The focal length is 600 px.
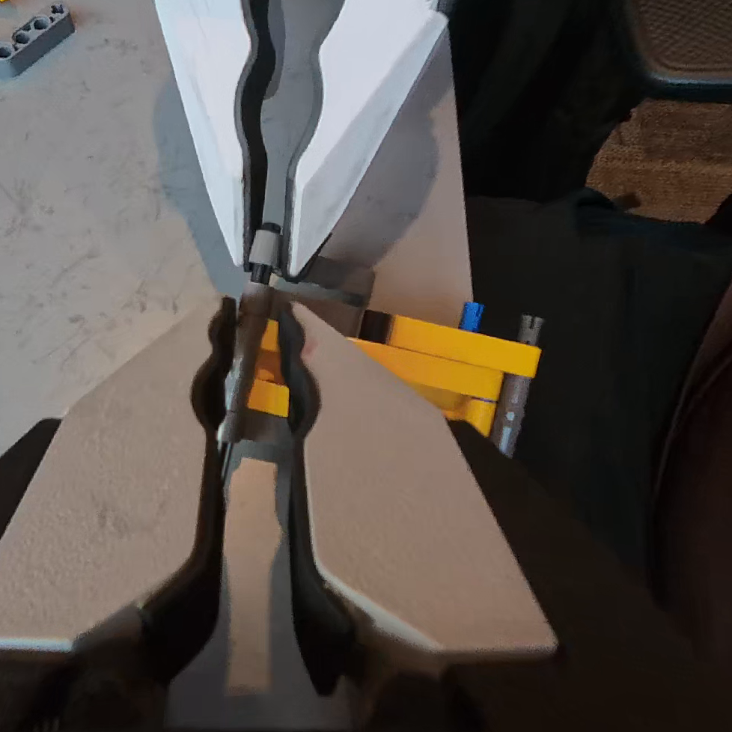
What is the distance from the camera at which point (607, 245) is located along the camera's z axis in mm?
321

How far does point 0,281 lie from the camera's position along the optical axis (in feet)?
0.54

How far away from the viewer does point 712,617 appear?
0.25 metres

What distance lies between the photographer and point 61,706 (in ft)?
0.18

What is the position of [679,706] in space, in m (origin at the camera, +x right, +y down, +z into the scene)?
(0.029, 0.033, 0.065)

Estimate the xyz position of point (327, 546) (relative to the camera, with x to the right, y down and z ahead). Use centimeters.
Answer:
(-0.6, 2.2, 7.5)

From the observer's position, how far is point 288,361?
0.12 m

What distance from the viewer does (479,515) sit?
8.3 centimetres

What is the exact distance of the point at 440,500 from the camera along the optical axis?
8.4 centimetres

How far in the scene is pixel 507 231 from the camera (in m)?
0.32

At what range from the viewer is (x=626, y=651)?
70mm
